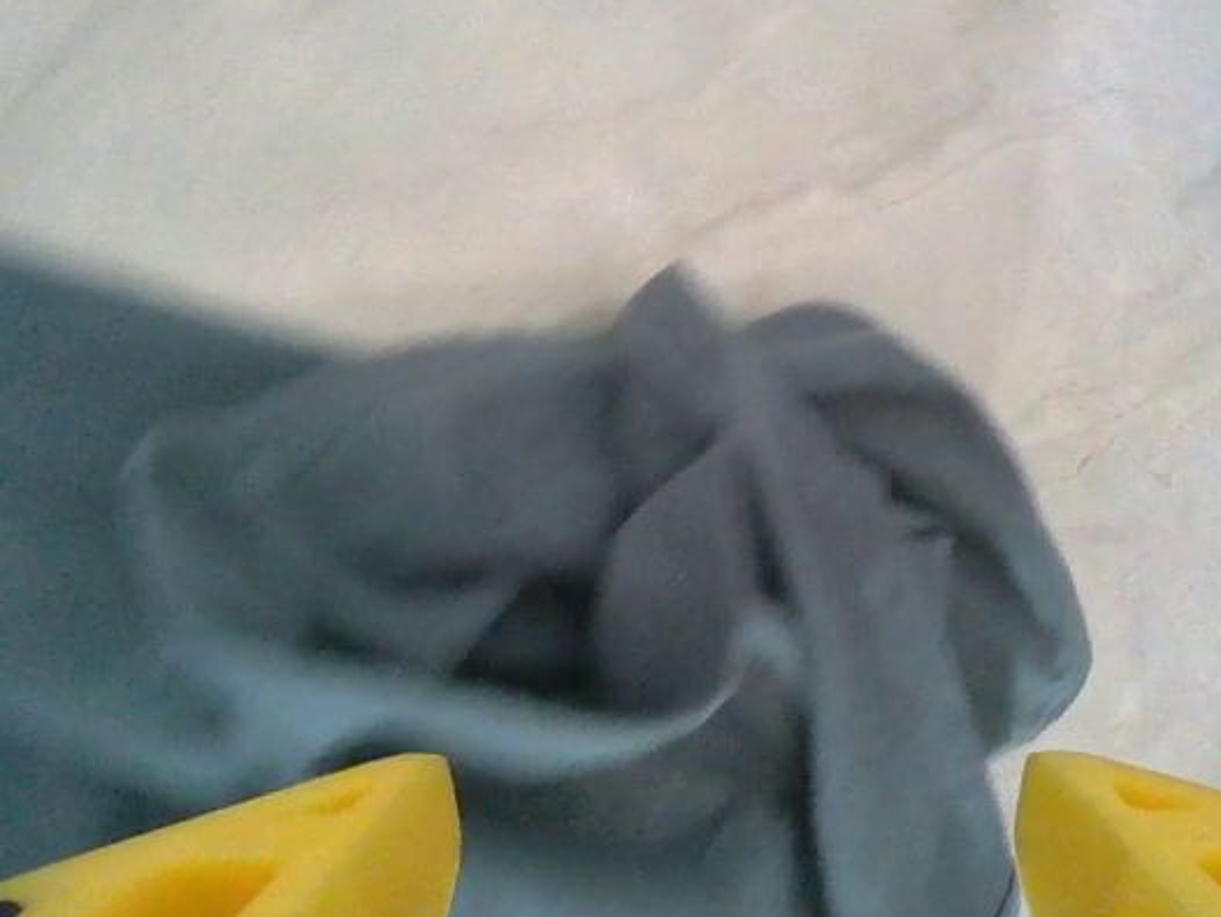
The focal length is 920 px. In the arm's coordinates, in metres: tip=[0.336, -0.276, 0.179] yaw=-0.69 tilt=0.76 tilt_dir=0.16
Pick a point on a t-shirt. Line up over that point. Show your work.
T-shirt: pixel (699, 549)
Going straight down, the gripper lands at: (496, 694)
Offset right in the picture ≈ 0.041 m
Offset up in the picture ≈ 0.025 m
Picture right, in the arm's axes = (cos(yaw), sin(yaw)) = (cos(-0.69), sin(-0.69)) = (0.771, -0.637)
Picture up, in the arm's axes = (-sin(yaw), cos(yaw)) = (0.637, 0.771)
Move = offset right · picture right + offset up · picture up = 0.041 · (0.771, -0.637) + 0.025 · (0.637, 0.771) = (0.048, -0.007) m
Goal = tip + move = (0.336, -0.276) + (0.048, -0.007) = (0.384, -0.283) m
Length of the move = √(0.048² + (-0.007)²) = 0.049 m
Lined up before the move (within 0.02 m)? 0.049 ≥ 0.02, so no
